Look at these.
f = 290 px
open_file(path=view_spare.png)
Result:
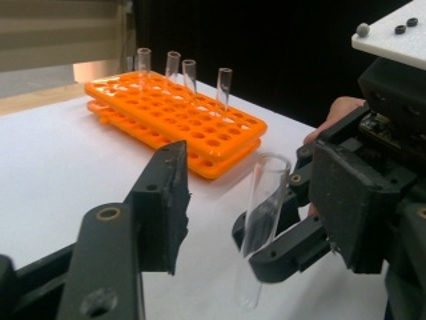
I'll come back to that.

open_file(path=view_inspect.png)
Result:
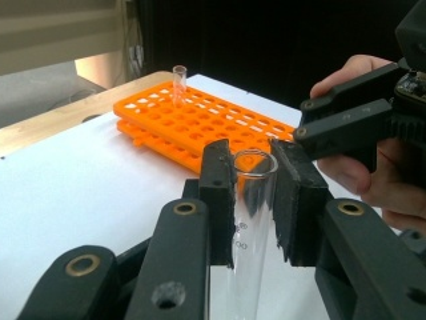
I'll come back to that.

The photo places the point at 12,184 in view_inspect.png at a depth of 32.4 cm.
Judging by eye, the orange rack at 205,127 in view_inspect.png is 36.3 cm from the camera.
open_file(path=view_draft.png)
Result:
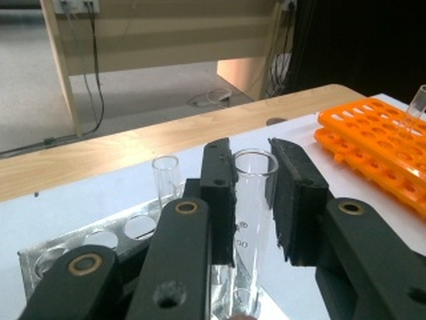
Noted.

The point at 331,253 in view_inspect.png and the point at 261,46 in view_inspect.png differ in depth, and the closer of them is the point at 331,253 in view_inspect.png.
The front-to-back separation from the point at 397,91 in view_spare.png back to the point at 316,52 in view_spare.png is 89.6 cm.
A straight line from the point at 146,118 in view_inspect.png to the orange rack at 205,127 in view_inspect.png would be 7.7 cm long.
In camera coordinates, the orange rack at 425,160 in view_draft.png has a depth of 29.6 cm.
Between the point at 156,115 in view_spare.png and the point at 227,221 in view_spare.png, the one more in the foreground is the point at 227,221 in view_spare.png.
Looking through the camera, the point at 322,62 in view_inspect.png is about 102.9 cm away.
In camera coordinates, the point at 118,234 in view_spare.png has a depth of 6.4 cm.
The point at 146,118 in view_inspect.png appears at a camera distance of 36.8 cm.
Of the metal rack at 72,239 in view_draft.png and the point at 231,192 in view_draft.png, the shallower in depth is the point at 231,192 in view_draft.png.
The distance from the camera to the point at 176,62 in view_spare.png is 36.3 cm.
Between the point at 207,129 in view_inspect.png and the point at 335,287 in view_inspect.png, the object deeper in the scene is the point at 207,129 in view_inspect.png.
